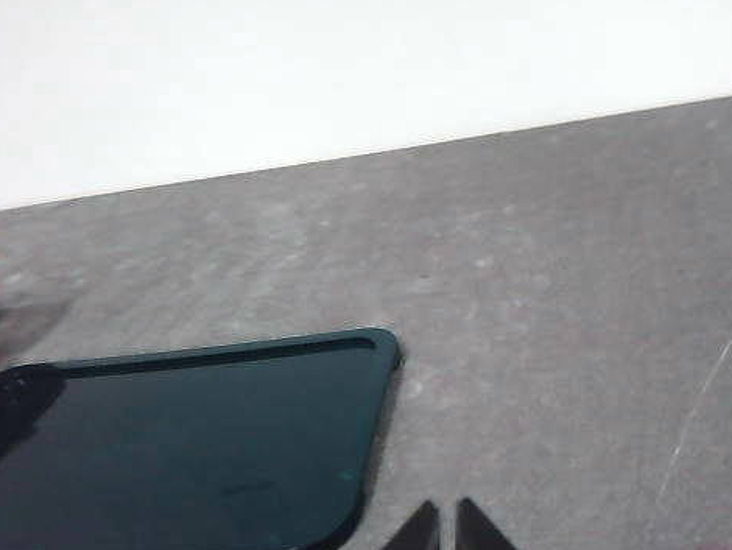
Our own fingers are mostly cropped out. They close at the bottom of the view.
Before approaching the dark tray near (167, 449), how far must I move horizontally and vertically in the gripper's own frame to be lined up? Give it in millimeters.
left by 138 mm; down by 99 mm
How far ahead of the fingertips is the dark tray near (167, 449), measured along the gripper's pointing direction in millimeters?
206 mm
